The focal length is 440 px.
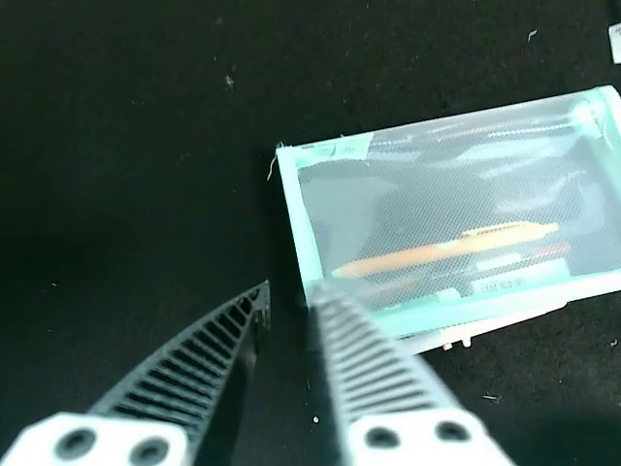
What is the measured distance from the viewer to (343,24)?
301mm

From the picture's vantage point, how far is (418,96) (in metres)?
0.286

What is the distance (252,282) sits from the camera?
0.883 ft

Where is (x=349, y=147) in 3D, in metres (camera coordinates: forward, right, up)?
(0.275, 0.024, 0.053)

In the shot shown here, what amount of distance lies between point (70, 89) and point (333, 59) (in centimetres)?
18.4

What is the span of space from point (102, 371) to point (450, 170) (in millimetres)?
244

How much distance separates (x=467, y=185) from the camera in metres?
0.266

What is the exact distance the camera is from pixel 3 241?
0.941ft

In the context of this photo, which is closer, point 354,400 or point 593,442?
point 354,400

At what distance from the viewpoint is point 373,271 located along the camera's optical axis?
248 millimetres

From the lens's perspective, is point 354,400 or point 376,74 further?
point 376,74

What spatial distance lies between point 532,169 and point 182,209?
0.218 m

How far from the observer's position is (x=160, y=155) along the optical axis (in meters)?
0.290

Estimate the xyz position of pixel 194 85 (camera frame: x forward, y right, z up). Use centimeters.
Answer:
(29.9, -7.9, 9.9)

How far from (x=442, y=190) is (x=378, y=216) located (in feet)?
0.139

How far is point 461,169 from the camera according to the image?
0.884 feet

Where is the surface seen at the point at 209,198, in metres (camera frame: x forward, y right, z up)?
(0.281, -0.065, 0.021)

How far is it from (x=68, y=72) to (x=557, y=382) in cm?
37.2

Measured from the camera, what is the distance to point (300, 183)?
0.877ft

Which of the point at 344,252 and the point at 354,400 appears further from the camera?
the point at 344,252

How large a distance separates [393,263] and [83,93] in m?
0.240
